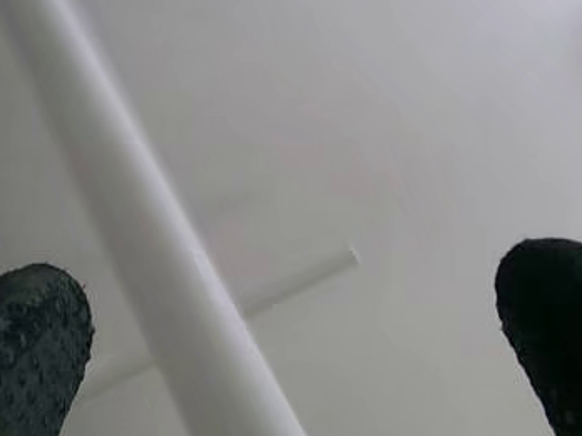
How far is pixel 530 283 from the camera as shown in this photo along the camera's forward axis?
0.096 metres

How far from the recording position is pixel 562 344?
0.087 m

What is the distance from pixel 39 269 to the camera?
96 millimetres

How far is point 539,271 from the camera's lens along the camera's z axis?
0.311 feet

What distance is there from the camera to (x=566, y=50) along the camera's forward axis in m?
0.935

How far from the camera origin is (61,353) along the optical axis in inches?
3.48

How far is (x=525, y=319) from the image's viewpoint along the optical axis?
0.096m

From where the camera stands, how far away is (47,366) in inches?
3.27
